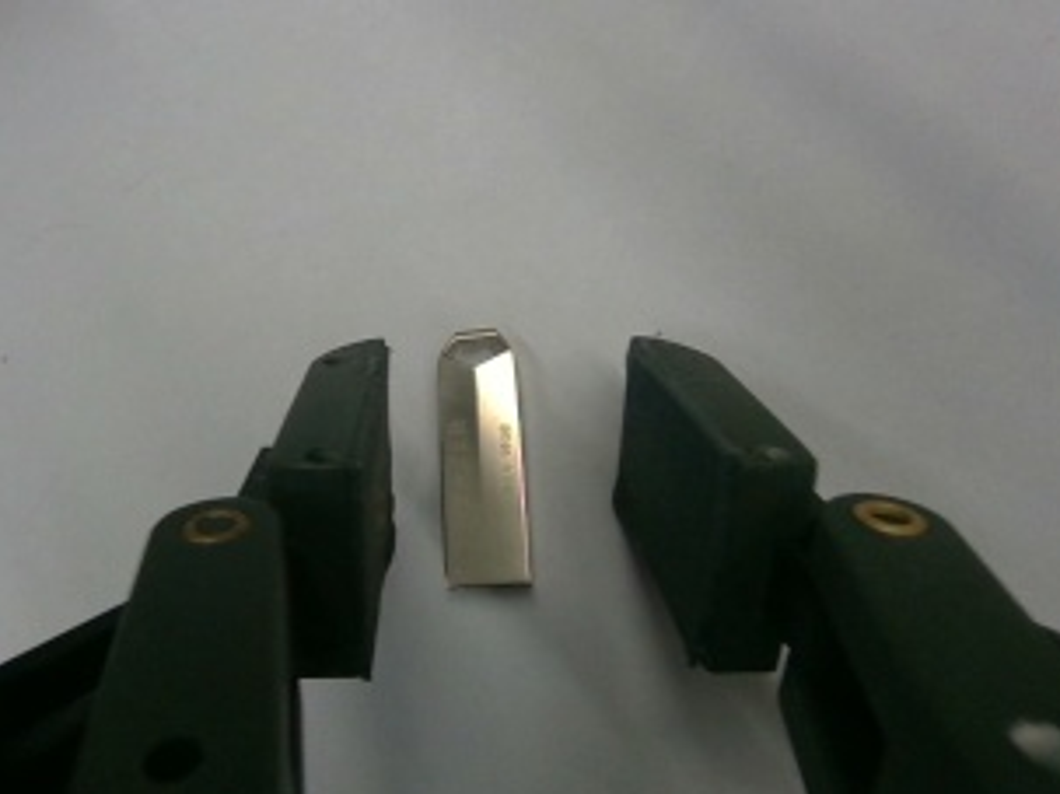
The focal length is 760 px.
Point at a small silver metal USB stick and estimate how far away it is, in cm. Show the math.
Location: (488, 463)
Edge pixels: (478, 330), (488, 585)
Size in the image = sqrt((488 - 478)**2 + (585 - 330)**2) = 255 px
True size ~ 3.9 cm
Distance = focal length * true size / size in the image = 760 * 3.9 / 255 = 11.6 cm
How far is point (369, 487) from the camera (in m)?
0.080
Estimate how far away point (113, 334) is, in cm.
13.4
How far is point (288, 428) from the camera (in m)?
0.081
